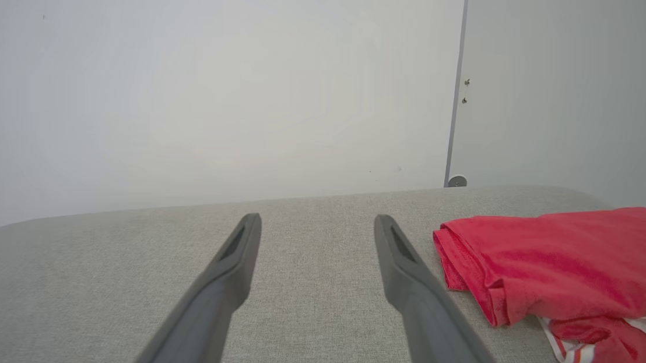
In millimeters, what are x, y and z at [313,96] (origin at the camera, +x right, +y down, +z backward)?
(-20, -174, -582)

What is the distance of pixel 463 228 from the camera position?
0.291 metres

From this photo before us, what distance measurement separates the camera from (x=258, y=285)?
0.291 m

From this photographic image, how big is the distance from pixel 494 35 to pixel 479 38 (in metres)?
0.026

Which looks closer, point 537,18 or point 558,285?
point 558,285

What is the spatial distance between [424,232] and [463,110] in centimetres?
35.9

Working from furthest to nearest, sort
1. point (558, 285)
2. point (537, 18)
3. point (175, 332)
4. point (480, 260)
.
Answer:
point (537, 18), point (480, 260), point (558, 285), point (175, 332)

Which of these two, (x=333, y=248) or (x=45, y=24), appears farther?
(x=45, y=24)

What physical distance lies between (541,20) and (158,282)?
2.392ft

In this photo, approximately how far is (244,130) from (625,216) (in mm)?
593

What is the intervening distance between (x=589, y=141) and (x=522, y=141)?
14.5cm

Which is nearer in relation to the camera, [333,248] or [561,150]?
[333,248]

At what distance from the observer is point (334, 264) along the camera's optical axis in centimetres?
30.9

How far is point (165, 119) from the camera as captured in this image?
610mm

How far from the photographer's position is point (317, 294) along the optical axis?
0.909 ft

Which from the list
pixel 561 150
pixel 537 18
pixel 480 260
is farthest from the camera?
pixel 561 150

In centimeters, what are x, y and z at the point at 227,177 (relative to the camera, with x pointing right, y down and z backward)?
(-22.6, -0.9, -67.2)

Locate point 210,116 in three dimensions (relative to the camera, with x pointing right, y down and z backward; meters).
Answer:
(-0.242, -0.139, -0.605)

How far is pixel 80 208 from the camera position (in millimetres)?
727

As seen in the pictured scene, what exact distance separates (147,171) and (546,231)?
745mm

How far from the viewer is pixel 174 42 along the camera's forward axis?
53.8 cm

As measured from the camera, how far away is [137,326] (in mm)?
260

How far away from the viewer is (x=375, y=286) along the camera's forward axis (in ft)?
0.919
